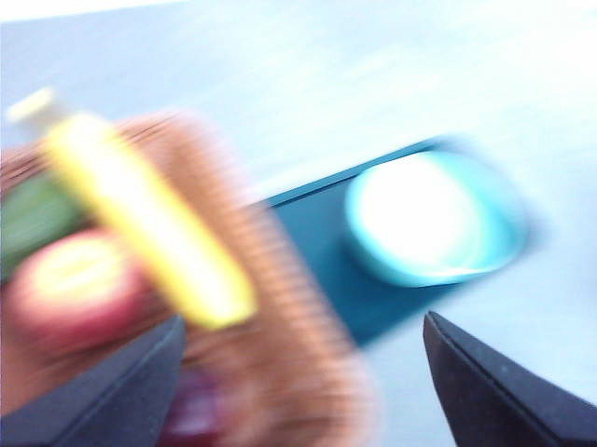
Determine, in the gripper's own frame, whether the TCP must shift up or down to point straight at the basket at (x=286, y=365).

Down

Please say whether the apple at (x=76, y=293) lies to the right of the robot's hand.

No

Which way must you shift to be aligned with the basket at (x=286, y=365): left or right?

Left

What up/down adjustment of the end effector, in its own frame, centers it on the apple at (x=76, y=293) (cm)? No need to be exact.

Down: 5 centimetres

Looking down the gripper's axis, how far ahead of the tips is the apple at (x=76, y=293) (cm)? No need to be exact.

Around 11 centimetres

